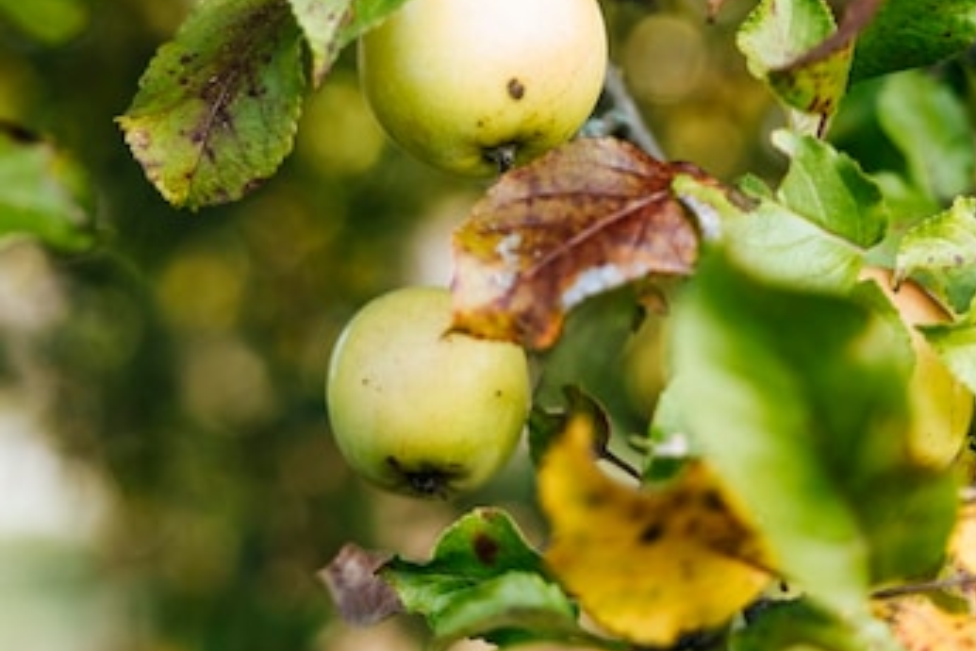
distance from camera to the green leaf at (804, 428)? 506 millimetres
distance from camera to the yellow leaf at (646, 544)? 533 millimetres
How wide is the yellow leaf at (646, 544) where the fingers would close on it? 39 millimetres
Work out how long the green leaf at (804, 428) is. 72 millimetres
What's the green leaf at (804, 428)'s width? 44 millimetres
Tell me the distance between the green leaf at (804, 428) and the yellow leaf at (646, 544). 49 millimetres
